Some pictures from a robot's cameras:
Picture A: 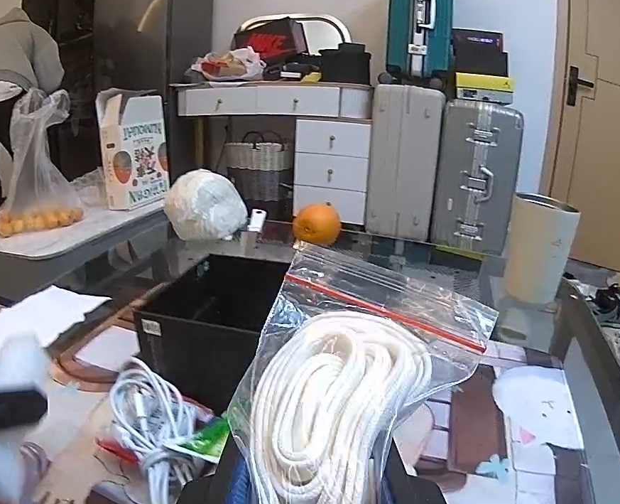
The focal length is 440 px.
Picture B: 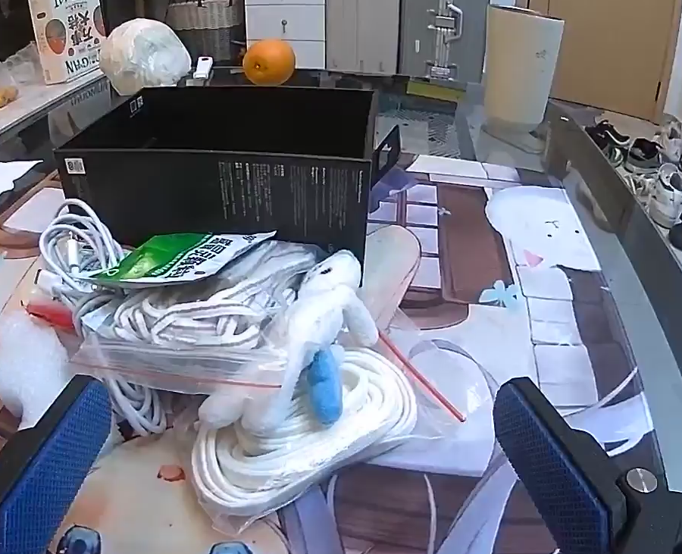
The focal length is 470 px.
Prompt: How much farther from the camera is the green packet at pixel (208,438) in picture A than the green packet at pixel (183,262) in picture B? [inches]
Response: 1.1 inches

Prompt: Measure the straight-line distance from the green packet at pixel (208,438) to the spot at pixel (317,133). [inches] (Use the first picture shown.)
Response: Roughly 73.7 inches

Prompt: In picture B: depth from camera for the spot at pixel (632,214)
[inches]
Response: Roughly 13.4 inches

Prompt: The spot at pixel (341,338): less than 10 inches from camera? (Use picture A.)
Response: Yes

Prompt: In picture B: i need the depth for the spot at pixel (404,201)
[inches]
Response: Roughly 12.9 inches

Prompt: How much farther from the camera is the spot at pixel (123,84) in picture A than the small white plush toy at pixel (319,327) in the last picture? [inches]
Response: 78.4 inches

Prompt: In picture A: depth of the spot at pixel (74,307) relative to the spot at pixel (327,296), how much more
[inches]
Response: Roughly 11.0 inches

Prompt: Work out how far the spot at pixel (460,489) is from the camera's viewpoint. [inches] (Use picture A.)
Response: Roughly 9.0 inches

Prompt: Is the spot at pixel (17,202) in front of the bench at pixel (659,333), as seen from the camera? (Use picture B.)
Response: No

